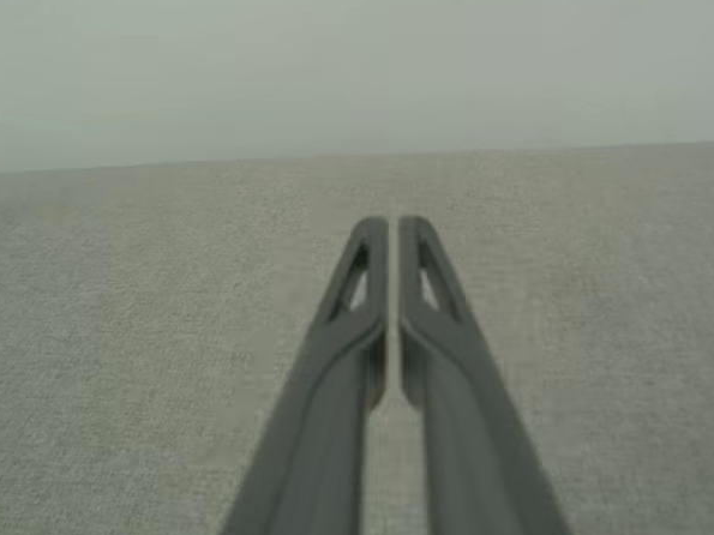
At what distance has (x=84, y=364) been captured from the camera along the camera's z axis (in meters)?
0.295

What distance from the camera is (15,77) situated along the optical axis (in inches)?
27.23

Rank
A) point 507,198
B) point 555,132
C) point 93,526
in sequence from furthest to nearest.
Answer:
point 555,132
point 507,198
point 93,526

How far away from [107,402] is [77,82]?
0.538m

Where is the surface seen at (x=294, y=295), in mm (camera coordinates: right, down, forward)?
(-33, 14, 317)

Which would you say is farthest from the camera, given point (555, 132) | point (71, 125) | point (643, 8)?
point (71, 125)

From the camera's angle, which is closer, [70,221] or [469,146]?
[70,221]

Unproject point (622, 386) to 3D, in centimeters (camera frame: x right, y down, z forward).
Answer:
(11.0, 4.9, 24.5)

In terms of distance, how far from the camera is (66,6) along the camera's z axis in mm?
628

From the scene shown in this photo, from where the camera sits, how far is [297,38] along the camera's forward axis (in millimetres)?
607

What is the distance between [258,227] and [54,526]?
0.202 meters

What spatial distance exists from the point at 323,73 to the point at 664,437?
510 millimetres

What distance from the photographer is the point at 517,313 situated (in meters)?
0.286

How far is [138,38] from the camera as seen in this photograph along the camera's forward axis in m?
0.636

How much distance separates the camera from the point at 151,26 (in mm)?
626

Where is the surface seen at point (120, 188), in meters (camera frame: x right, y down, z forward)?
(-0.187, -0.063, 0.469)

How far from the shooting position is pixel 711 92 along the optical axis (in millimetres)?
568

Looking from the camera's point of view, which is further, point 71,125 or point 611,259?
point 71,125

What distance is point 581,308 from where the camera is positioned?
0.932 feet

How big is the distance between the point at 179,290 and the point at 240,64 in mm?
383

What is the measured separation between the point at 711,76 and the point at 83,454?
0.623 meters

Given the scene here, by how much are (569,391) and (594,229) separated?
5.09 inches
